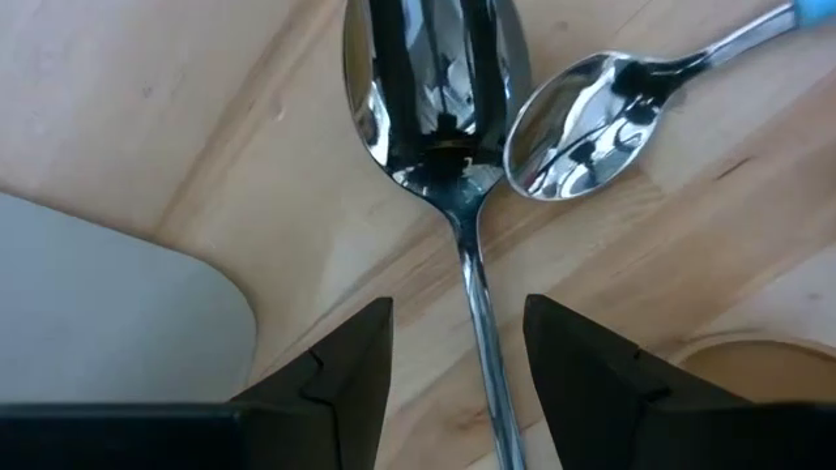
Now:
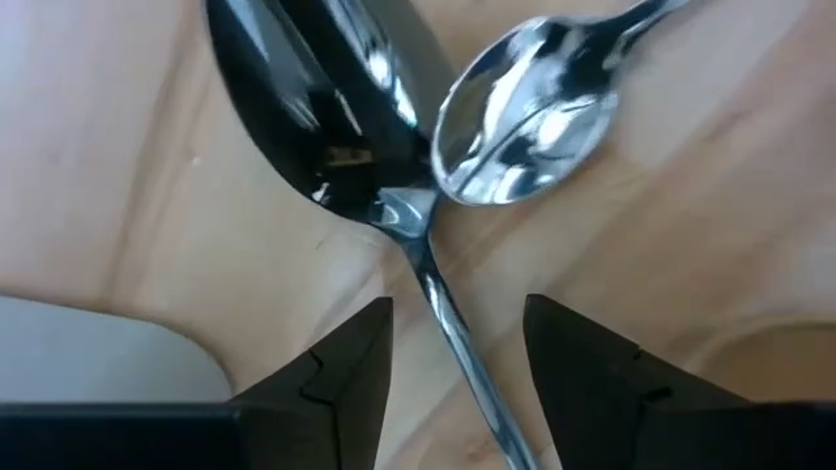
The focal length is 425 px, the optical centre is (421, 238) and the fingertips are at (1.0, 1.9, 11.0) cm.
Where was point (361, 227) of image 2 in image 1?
[413, 202]
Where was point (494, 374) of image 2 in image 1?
[502, 350]
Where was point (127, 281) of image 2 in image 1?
[181, 216]
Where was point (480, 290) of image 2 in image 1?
[505, 274]
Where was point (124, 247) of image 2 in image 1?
[187, 187]
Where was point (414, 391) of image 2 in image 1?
[423, 358]
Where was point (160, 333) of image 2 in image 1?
[200, 270]
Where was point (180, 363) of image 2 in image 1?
[214, 305]
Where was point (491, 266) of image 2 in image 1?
[518, 255]
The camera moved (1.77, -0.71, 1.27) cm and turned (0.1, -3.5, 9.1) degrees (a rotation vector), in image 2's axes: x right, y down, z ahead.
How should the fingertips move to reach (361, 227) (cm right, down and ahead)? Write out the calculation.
Match in image 1: (413, 202)
Lens distortion: small
With the camera's turn undone = (413, 202) rotated by (-0.1, 3.5, -9.1) degrees = (433, 202)
Disparity in x = 433 - 361 = 72 px
Pixels from centre = 433 - 421 = 12 px
Depth = (focal length * move right - pixels from centre * move ahead) / disparity = (425 * 1.77 - 12 * 1.27) / 72 = (752.25 - 15.24) / 72 = 737.01 / 72 = 10.2 cm
Right of the camera = (x - centre x) * depth / focal length = (361 - 421) * 10.2 / 425 = -1.4 cm
Down from the camera = (y - centre y) * depth / focal length = (227 - 238) * 10.2 / 425 = -0.3 cm
Offset = (right, down, depth) - fingertips = (-1.4, -0.3, 10.2) - (1.0, 1.9, 11.0) = (-2.4, -2.2, -0.8) cm
Would closing now pinch that exact spot? no
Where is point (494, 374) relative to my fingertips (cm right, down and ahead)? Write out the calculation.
Match in image 1: (502, 350)
Lens distortion: small
With the camera's turn undone = (502, 350) rotated by (-0.1, 3.5, -9.1) degrees = (546, 336)
Disparity in x = 546 - 494 = 52 px
Pixels from centre = 546 - 421 = 125 px
Depth = (focal length * move right - pixels from centre * move ahead) / disparity = (425 * 1.77 - 125 * 1.27) / 52 = (752.25 - 158.75) / 52 = 593.5 / 52 = 11.4 cm
Right of the camera = (x - centre x) * depth / focal length = (494 - 421) * 11.4 / 425 = 2.0 cm
Down from the camera = (y - centre y) * depth / focal length = (374 - 238) * 11.4 / 425 = 3.6 cm
Offset = (right, down, depth) - fingertips = (2.0, 3.6, 11.4) - (1.0, 1.9, 11.0) = (1.0, 1.7, 0.4) cm
Would closing now pinch that exact spot? maybe
